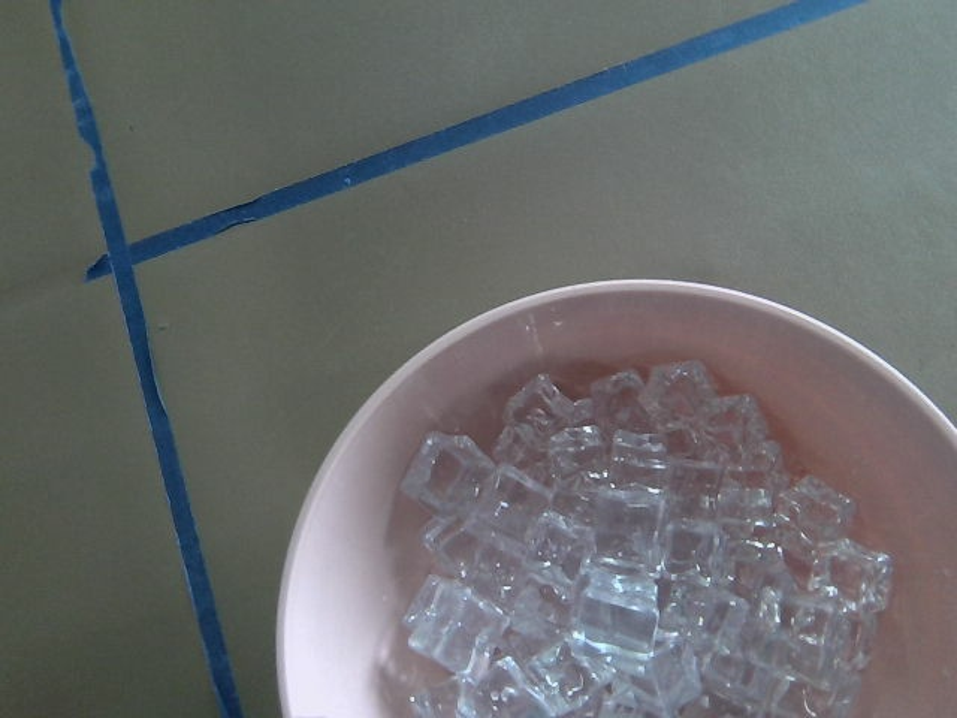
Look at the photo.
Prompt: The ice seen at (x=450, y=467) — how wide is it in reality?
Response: approximately 1.0 inches

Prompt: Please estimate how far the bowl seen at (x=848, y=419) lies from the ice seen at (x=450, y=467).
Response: approximately 5.1 inches

